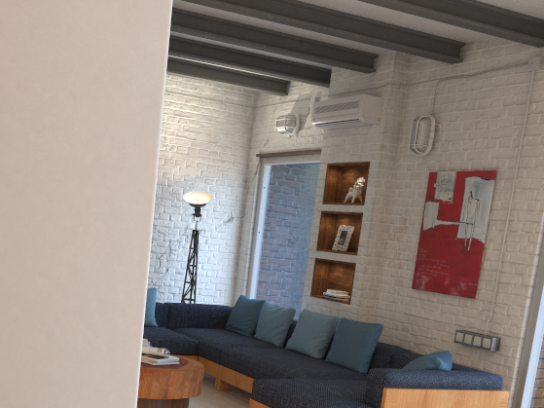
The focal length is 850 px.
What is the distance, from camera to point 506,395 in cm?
593

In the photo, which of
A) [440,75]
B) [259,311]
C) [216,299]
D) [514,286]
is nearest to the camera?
[514,286]

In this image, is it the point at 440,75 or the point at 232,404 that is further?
the point at 440,75

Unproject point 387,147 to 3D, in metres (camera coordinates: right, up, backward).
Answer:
(0.99, 0.45, -7.75)

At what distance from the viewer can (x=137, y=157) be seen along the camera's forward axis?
1.61 m

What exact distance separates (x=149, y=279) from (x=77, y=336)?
26.8ft

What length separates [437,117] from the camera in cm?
741

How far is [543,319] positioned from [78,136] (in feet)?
17.2

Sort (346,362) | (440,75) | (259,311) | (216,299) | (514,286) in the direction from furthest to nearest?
(216,299) > (259,311) > (440,75) > (346,362) > (514,286)

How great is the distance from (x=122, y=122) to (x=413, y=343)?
19.5 ft

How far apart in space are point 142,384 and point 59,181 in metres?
4.29

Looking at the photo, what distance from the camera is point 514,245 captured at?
21.1 feet

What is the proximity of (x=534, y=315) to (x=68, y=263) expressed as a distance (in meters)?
5.20

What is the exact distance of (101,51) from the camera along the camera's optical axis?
1.58m

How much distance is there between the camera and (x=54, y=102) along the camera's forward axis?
1536 millimetres

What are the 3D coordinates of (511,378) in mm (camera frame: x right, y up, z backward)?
(1750, -1255, -6216)

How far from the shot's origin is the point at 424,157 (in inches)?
294

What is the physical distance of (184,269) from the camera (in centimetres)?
984

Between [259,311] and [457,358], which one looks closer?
[457,358]

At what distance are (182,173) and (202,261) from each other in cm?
101

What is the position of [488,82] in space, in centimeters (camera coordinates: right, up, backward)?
(161, 87, -696)

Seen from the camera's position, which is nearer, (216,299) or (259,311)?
(259,311)

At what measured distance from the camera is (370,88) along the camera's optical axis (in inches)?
314
